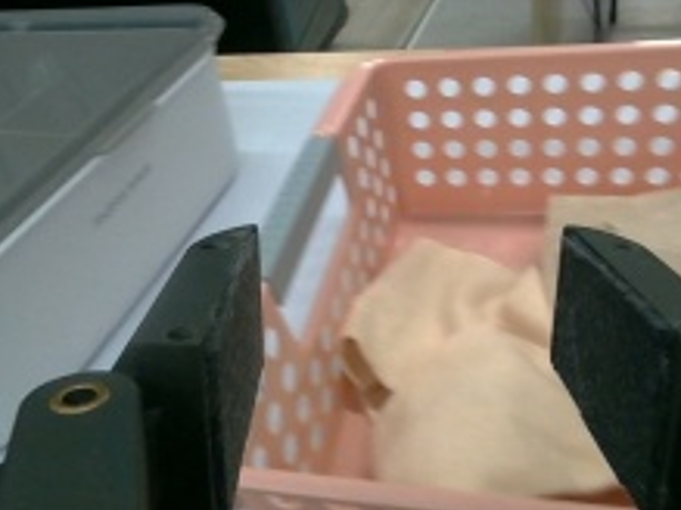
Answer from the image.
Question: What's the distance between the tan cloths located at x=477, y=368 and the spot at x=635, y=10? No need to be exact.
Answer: approx. 211 cm

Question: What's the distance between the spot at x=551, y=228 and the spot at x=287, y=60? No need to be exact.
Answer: approx. 35 cm

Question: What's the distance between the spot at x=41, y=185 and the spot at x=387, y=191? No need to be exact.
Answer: approx. 15 cm

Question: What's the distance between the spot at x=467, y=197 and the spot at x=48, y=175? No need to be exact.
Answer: approx. 19 cm

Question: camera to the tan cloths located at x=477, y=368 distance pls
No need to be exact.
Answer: approx. 24 cm

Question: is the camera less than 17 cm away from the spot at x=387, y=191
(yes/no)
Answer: no

